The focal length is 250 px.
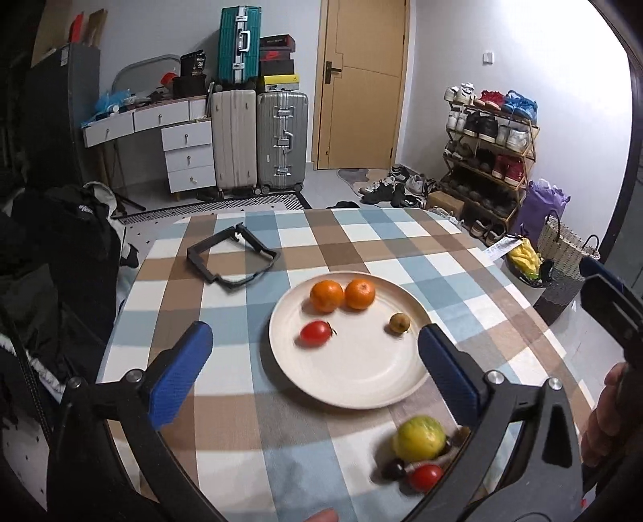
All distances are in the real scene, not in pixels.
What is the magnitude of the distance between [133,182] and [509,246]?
2904 millimetres

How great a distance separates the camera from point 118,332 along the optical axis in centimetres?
28.0

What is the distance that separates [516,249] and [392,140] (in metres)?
2.126

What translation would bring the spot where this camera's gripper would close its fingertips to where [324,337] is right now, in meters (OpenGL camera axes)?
(0.012, -0.072, -0.167)

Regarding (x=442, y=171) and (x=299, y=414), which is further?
(x=442, y=171)

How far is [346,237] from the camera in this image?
544 mm

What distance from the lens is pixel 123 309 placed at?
31.9 centimetres

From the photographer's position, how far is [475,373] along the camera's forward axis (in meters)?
0.064

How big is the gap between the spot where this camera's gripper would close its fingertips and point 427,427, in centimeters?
17.4

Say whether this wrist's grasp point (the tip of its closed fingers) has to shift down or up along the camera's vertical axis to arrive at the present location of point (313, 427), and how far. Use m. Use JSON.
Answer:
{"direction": "down", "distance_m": 0.158}

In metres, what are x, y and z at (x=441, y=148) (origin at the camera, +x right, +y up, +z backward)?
(1.275, 1.045, -2.109)

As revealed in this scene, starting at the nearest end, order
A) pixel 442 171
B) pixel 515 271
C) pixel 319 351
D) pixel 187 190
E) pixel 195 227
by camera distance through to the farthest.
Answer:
pixel 319 351, pixel 195 227, pixel 515 271, pixel 187 190, pixel 442 171

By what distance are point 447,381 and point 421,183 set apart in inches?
93.43

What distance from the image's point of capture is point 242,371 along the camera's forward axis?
273 mm

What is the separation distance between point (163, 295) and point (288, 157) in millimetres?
1678

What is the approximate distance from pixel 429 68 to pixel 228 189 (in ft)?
7.927

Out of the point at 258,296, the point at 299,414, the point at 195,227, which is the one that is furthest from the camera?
the point at 195,227

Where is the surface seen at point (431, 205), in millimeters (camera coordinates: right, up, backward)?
(891, 359, -1728)

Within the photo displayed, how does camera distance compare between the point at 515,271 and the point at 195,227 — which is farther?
the point at 515,271

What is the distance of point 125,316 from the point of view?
0.308 metres

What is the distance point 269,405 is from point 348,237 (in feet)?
1.269

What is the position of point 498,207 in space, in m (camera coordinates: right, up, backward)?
(1.315, 0.318, -1.397)

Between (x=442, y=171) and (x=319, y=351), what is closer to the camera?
(x=319, y=351)

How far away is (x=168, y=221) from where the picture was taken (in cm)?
158.9

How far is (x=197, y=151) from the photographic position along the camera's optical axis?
1.599 meters

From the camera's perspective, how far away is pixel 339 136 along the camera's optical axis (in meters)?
2.375

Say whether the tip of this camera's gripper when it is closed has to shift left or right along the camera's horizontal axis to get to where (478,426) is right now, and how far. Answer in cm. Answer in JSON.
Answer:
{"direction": "right", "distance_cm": 4.4}
